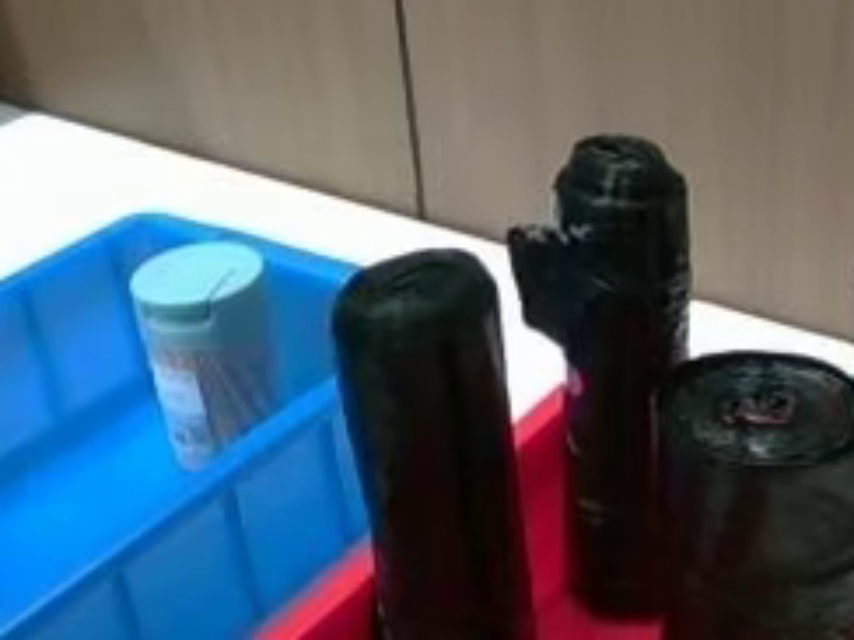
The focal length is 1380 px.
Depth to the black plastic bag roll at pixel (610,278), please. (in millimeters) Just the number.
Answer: 402
